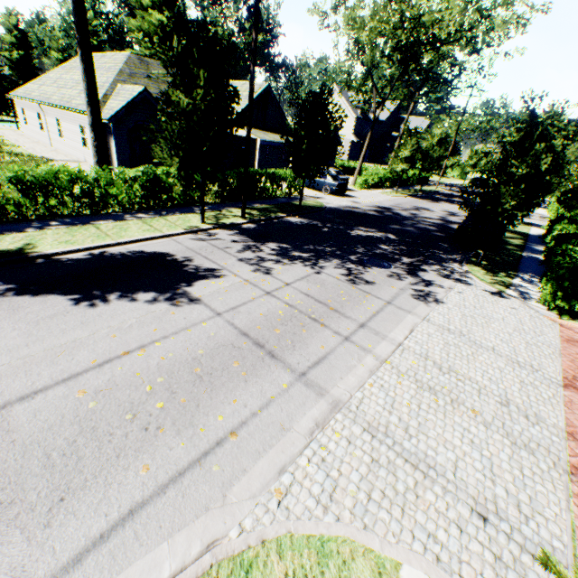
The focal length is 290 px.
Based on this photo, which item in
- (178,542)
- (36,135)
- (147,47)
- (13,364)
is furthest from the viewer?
(147,47)

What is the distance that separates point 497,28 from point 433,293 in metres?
24.5

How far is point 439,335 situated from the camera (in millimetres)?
7703

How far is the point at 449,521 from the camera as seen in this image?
3818 millimetres

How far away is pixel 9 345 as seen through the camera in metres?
5.41

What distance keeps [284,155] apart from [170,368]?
106 feet

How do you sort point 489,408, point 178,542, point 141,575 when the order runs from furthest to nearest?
point 489,408 > point 178,542 > point 141,575

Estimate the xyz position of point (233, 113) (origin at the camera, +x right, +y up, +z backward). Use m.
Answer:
(-2.04, 6.46, -10.63)

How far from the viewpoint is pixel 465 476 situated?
14.4 ft

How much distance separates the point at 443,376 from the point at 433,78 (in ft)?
96.5

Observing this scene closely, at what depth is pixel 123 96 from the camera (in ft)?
62.8

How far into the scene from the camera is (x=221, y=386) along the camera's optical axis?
5.27 metres

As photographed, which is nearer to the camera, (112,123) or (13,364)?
(13,364)

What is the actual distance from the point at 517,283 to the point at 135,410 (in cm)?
1418

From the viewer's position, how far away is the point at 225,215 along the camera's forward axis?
47.6 feet

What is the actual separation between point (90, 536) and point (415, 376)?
19.1ft

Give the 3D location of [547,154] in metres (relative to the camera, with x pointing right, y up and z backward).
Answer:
(8.90, 4.62, -9.95)

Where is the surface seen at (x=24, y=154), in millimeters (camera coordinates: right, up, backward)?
(-19081, 9687, -20875)

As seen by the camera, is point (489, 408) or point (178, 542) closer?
point (178, 542)

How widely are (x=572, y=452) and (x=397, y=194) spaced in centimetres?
2855

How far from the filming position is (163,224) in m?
12.1

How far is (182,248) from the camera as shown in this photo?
34.3 ft

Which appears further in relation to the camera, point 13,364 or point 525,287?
point 525,287
